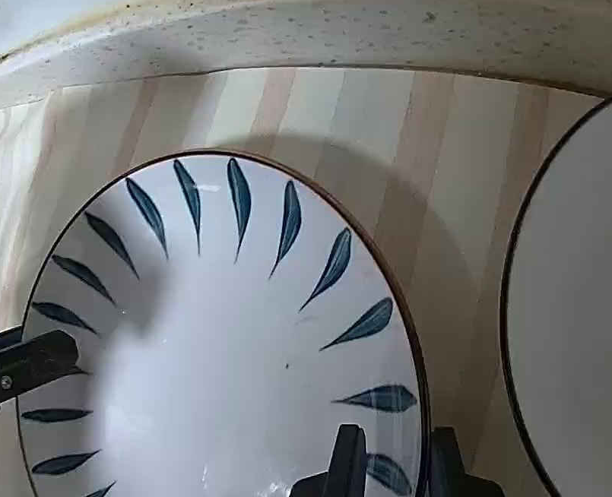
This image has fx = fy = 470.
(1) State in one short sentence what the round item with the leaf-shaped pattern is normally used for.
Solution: It is a plate, normally used for serving or eating food.
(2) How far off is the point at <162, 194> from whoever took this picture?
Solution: 17.5 cm
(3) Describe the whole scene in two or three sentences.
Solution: A white plate with dark blue leaf-shaped marks around its rim sits on a surface with beige, pink and grey stripes, with part of another pale, dark-rimmed round item at the right edge. A pale speckled ledge runs across the top. Black gripper parts reach in from the left and the bottom, over and beside the patterned plate.
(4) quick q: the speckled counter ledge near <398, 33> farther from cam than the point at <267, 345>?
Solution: No
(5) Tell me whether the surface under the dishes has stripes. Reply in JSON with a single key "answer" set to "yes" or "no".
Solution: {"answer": "yes"}
